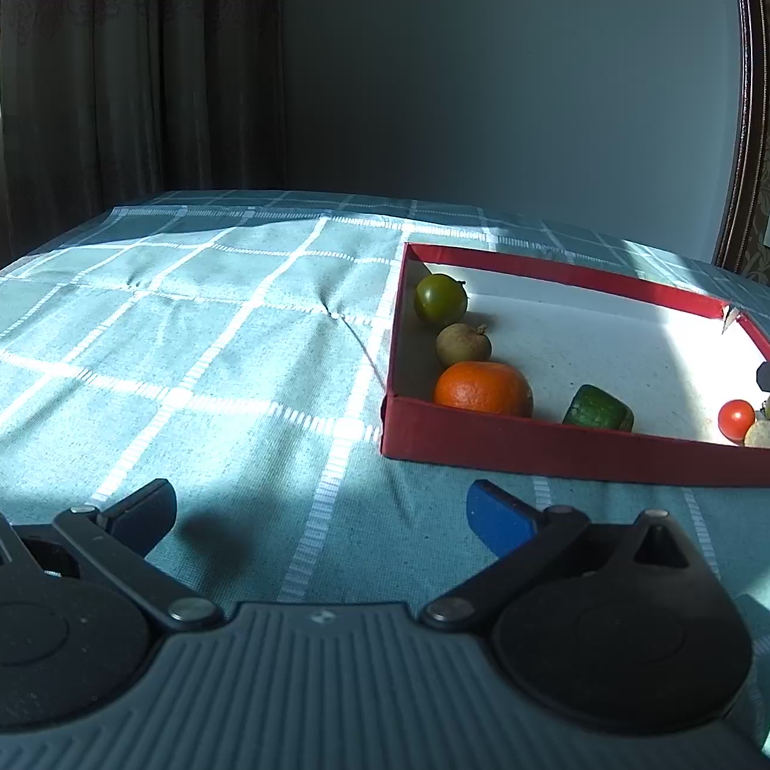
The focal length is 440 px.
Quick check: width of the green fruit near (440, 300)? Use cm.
3 centimetres
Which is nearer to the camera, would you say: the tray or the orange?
The orange
